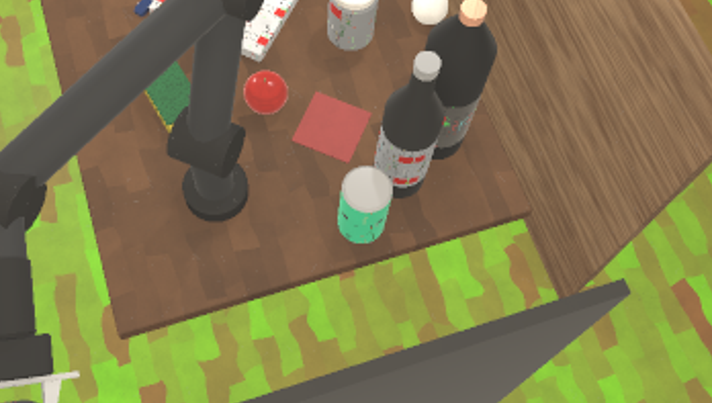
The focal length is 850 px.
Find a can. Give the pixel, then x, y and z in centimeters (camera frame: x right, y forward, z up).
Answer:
(365, 203), at (1.2, 108.6, -0.2)

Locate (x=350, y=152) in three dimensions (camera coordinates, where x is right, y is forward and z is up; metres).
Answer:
(-0.008, 1.248, 0.072)

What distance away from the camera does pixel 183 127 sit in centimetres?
103.2

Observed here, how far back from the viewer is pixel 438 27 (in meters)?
1.045

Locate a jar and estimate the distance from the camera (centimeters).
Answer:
(352, 9), 122.0 centimeters

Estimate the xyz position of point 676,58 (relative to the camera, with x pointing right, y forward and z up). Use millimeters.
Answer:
(471, 1260, 211)

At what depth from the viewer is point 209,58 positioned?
0.943 metres

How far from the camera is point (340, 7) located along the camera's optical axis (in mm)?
1227

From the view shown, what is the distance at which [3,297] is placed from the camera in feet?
2.675

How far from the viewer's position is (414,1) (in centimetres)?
131.7

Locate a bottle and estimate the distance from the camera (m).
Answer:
(410, 127), 1.045 m

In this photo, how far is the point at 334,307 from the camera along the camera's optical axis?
6.245 feet

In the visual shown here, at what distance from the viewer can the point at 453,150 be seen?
4.072ft
